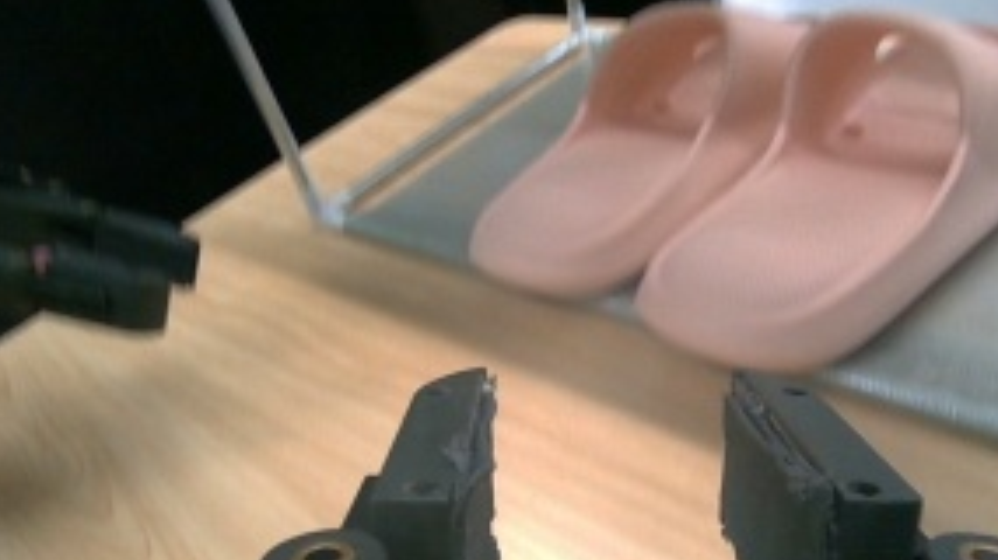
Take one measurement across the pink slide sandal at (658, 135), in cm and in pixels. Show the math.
Real size: about 15.8 cm
Opposite edges: (539, 291), (750, 16)
Size in the image = sqrt((750 - 539)^2 + (291 - 16)^2) = 347 px
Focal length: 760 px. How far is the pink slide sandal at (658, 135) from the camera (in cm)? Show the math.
Distance from the camera = focal length * real size / size in the image = 760 * 15.8 / 347 = 34.6 cm
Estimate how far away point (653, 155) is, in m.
0.366
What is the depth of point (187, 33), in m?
1.084
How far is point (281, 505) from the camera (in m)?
0.305
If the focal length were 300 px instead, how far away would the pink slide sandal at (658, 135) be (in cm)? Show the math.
Distance from the camera = focal length * real size / size in the image = 300 * 15.8 / 347 = 13.7 cm
